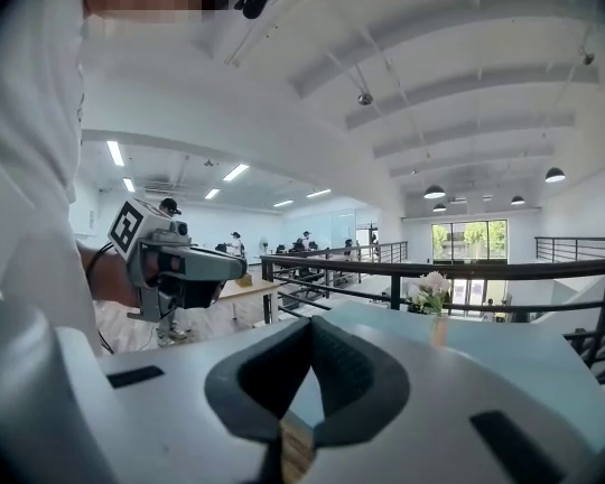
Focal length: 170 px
Question: Which has the larger depth value, the point at (220, 110) or the point at (399, 294)? Reply in plain English.
Answer: The farther one is the point at (220, 110).

Question: Which is nearest the camera out of the point at (197, 328) and the point at (357, 193)? Reply in plain English.
Answer: the point at (197, 328)

Question: Which of the two, the point at (340, 104) or the point at (369, 212), is further from the camera? Reply in plain English.
Answer: My answer is the point at (369, 212).

Question: Give the 3D distance separating the point at (357, 193) and the point at (399, 294). Reply in plain English.
Answer: Straight line: 316 centimeters.

Question: How far away does the point at (348, 111) sit from the point where this was shot? Reply in plain English.
Answer: Depth: 278 centimeters.

Question: what's the real distance the point at (220, 110) to the point at (348, 111)
Reply in plain English.
Answer: About 254 centimeters, straight-line.

Question: Estimate the true distance between the point at (369, 212) and the point at (197, 328). Reply in plain English.
Answer: Looks like 532 centimeters.

